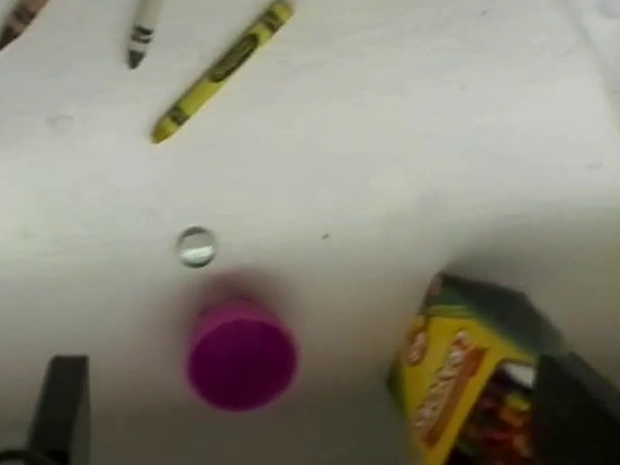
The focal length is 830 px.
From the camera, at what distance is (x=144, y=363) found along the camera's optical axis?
1.490 ft

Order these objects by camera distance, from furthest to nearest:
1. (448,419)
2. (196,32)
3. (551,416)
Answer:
(448,419)
(196,32)
(551,416)

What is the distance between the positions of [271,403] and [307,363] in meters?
0.033

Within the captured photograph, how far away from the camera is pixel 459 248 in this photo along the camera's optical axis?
468mm

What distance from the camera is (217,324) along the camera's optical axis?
16.22 inches

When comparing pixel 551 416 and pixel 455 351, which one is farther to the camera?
pixel 455 351

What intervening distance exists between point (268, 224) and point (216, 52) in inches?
3.73

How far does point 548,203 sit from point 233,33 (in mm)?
193

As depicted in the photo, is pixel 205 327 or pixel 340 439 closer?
pixel 205 327

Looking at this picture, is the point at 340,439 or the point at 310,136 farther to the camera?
the point at 340,439

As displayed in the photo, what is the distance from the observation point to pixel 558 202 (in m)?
0.470

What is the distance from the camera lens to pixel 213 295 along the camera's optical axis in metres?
0.447

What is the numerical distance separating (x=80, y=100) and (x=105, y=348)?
14.0cm

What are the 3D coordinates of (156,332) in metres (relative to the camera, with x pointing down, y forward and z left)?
(0.055, 0.448, 0.084)

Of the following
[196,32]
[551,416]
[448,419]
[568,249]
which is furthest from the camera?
[568,249]

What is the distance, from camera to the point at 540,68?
436 millimetres

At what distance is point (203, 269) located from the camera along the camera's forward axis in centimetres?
44.0

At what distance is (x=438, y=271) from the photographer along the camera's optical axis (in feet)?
1.548

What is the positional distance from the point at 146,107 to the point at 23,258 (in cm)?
10.3

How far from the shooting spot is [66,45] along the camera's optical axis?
376 millimetres

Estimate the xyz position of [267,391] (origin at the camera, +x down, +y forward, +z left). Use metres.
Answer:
(0.085, 0.442, 0.023)

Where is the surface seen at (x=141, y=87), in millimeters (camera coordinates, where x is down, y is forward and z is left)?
(-70, 392, 81)

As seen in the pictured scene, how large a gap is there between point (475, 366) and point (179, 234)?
0.159 meters
